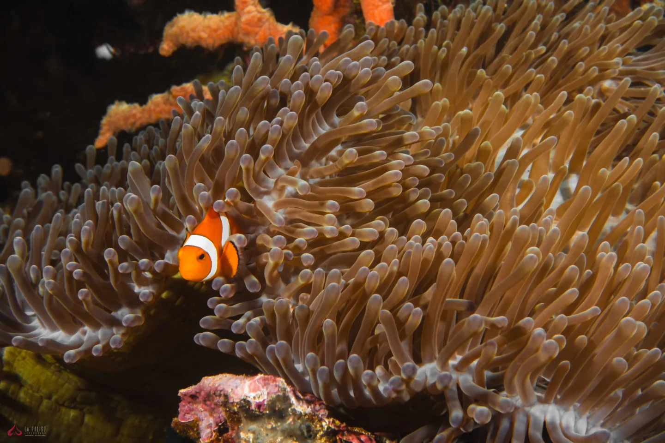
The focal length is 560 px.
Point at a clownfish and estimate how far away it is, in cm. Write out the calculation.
Location: (210, 249)
Endpoints: (193, 281), (228, 217)
Size in the image = √((228 − 193)² + (281 − 217)²) = 73 px
Real size ≈ 5.0 cm
Distance from the camera = focal length × real size / size in the image = 560 × 5.0 / 73 = 38.4 cm
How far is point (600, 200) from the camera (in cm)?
43.4
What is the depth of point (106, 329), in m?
0.421
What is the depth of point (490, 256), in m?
0.378
